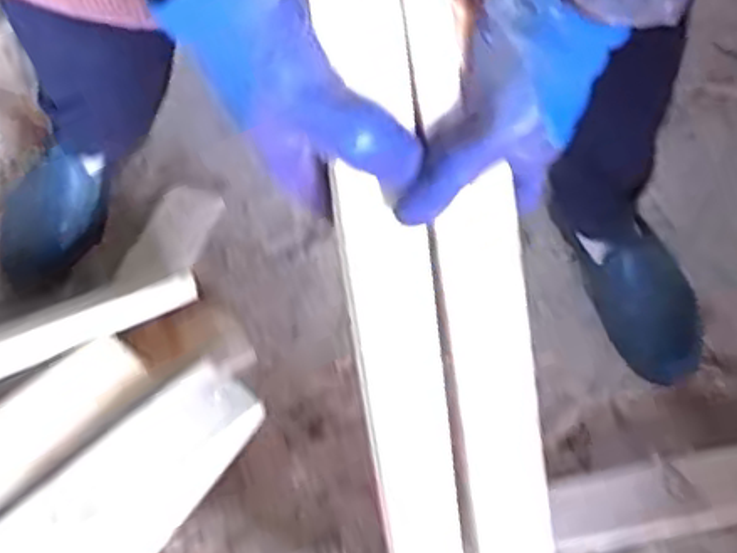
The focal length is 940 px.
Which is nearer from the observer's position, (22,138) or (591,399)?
(591,399)

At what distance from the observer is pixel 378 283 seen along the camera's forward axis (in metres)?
0.47

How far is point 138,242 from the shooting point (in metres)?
0.96

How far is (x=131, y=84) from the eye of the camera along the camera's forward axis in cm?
91.6

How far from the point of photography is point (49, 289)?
97.6 centimetres

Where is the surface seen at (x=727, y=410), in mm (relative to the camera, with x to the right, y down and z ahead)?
(332, 125, 848)

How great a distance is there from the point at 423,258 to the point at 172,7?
171 millimetres

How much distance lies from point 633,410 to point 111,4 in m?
0.58

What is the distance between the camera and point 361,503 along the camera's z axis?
84.7 cm

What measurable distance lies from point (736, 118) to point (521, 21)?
72.9 centimetres

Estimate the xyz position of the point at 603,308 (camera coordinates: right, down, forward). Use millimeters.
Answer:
(227, 31, 893)

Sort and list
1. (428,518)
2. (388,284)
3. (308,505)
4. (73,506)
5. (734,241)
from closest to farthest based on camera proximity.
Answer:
1. (388,284)
2. (428,518)
3. (73,506)
4. (308,505)
5. (734,241)

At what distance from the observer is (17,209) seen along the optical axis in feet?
3.38

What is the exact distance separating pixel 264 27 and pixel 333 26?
4.0 centimetres

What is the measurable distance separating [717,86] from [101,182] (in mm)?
682

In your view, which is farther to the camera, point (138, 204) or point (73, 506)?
point (138, 204)

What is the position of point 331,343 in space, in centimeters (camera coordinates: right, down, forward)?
(-3.4, 6.4, 92.6)

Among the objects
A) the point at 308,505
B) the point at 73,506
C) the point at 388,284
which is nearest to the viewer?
the point at 388,284

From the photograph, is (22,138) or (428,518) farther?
(22,138)

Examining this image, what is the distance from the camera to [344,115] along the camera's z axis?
1.301ft

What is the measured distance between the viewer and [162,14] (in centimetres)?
38.4

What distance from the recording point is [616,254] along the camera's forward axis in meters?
0.87

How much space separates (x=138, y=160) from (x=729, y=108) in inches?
25.62
